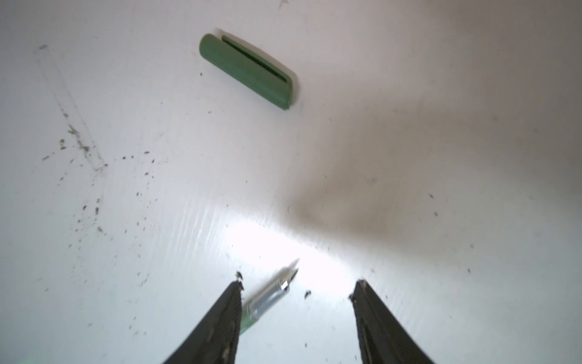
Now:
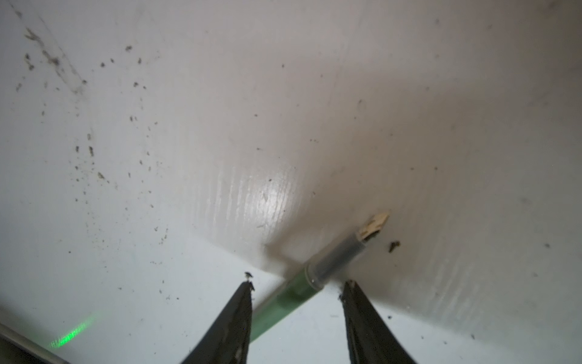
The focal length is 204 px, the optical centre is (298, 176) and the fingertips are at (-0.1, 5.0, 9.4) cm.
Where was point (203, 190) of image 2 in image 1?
[184, 247]
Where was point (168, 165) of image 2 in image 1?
[159, 228]
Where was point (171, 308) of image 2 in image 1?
[136, 342]
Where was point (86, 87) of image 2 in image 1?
[106, 168]
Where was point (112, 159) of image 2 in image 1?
[113, 219]
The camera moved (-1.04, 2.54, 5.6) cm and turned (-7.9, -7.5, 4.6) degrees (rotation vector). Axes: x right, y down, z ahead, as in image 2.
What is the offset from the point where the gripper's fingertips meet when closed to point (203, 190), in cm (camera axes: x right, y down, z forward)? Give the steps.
In image 1: (184, 247)
Lens distortion: small, but non-square pixels can throw off triangulation
Depth by eye ≈ 10.1 cm
Right of the camera = (x - centre x) × depth / focal length = (203 - 298) × 10.1 / 204 = -4.7 cm
Down from the camera = (y - centre y) × depth / focal length = (190 - 176) × 10.1 / 204 = 0.7 cm
From the fingertips = (right, down, depth) - fingertips = (-4.7, 0.7, 10.1) - (-0.1, 5.0, 9.4) = (-4.6, -4.3, 0.7) cm
If I closed now, would that point be between the fingertips? no
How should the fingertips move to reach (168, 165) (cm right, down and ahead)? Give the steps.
In image 1: (159, 228)
Lens distortion: small, but non-square pixels can throw off triangulation
Depth by eye ≈ 10.1 cm
Right of the camera = (x - centre x) × depth / focal length = (168 - 298) × 10.1 / 204 = -6.4 cm
Down from the camera = (y - centre y) × depth / focal length = (165 - 176) × 10.1 / 204 = -0.5 cm
From the fingertips = (right, down, depth) - fingertips = (-6.4, -0.5, 10.1) - (-0.1, 5.0, 9.4) = (-6.3, -5.5, 0.7) cm
If I closed now, would that point be between the fingertips? no
